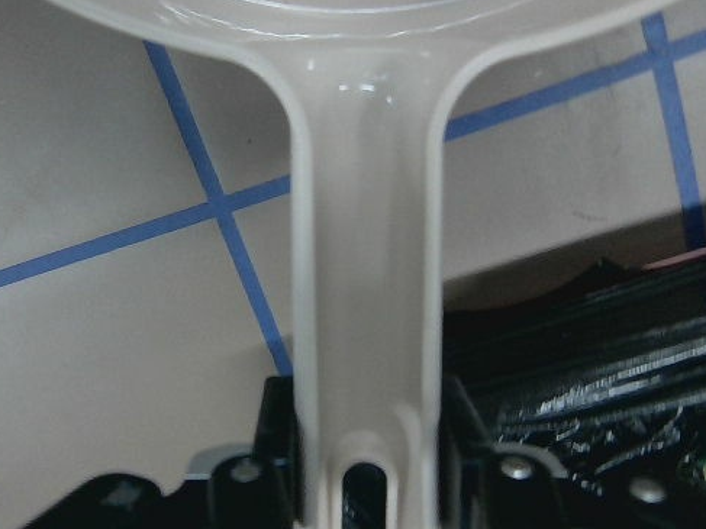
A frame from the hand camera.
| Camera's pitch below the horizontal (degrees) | 70 deg |
